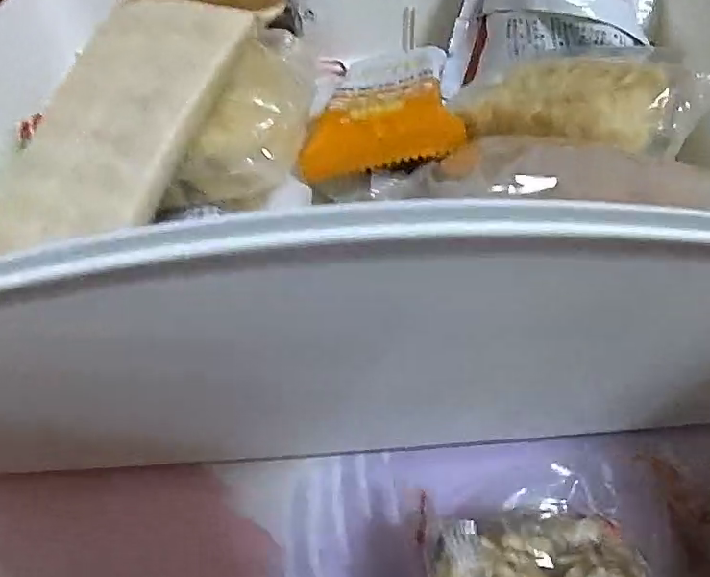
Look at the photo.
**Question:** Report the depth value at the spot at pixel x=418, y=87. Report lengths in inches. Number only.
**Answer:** 8.2

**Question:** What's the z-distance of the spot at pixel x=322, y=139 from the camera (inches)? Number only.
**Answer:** 7.7

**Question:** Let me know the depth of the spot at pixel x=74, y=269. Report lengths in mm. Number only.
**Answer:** 86

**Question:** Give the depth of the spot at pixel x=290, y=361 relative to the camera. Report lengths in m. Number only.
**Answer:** 0.115

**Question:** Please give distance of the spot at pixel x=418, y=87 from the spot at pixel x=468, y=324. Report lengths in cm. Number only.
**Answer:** 12.9

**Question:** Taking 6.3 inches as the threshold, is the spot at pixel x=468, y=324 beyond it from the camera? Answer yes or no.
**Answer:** no

